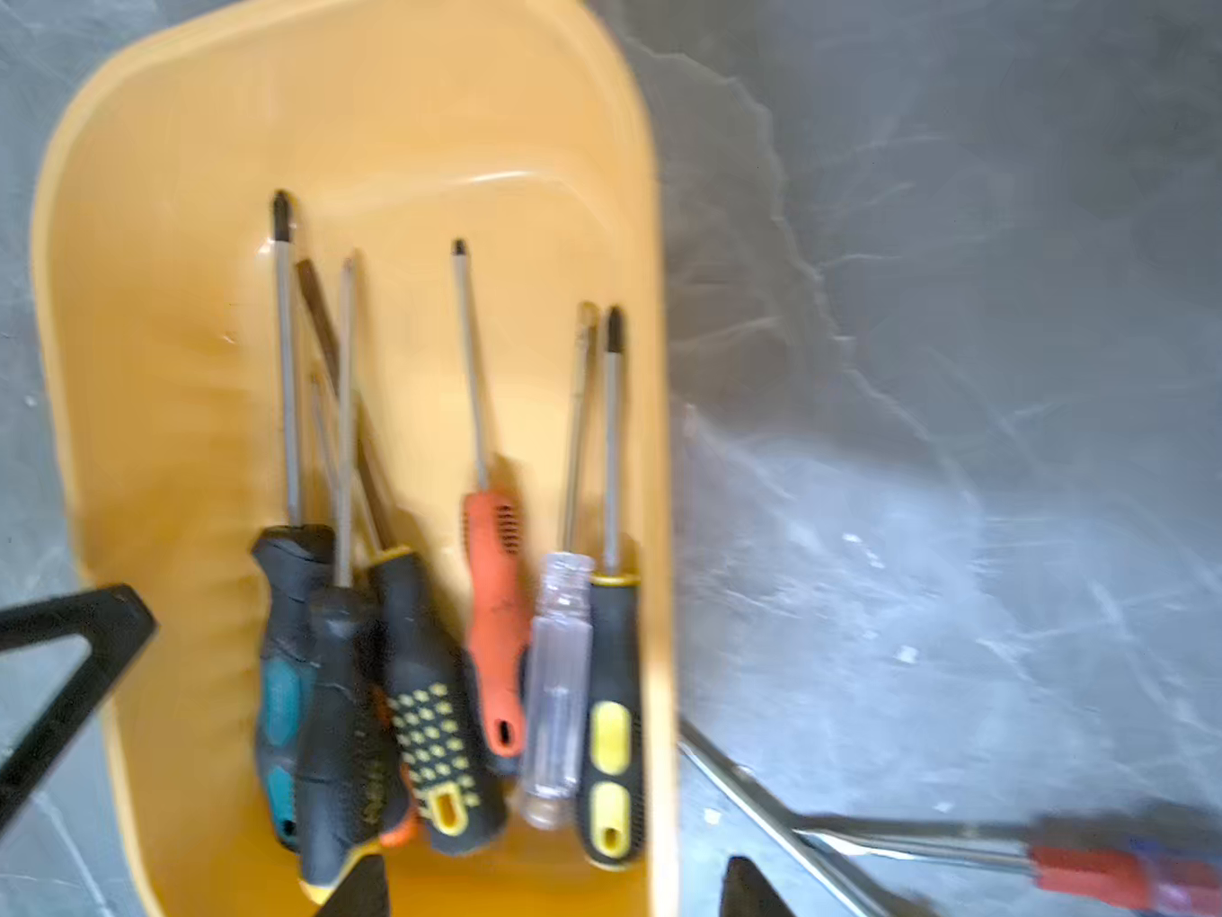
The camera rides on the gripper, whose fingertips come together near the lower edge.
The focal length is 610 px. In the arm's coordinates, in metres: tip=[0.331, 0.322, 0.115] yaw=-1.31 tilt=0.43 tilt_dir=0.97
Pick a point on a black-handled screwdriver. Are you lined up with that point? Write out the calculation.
Black-handled screwdriver: pixel (612, 761)
Spot straight below the gripper: (615, 691)
Gap right in the image: about 0.000 m
Gap up in the image: about -0.019 m
Image right, in the arm's axes = (cos(yaw), sin(yaw)) = (cos(-1.31), sin(-1.31)) = (0.258, -0.966)
Image up, in the arm's axes = (-sin(yaw), cos(yaw)) = (0.966, 0.258)
Move = gap right * image right + gap up * image up = 0.000 * (0.258, -0.966) + (-0.019) * (0.966, 0.258) = (-0.018, -0.005) m
Goal = tip + move = (0.331, 0.322) + (-0.018, -0.005) = (0.313, 0.317) m
Distance to move = sqrt((-0.018)^2 + (-0.005)^2) = 0.019 m
Lined up (within 0.02 m)? 0.019 < 0.02, so yes
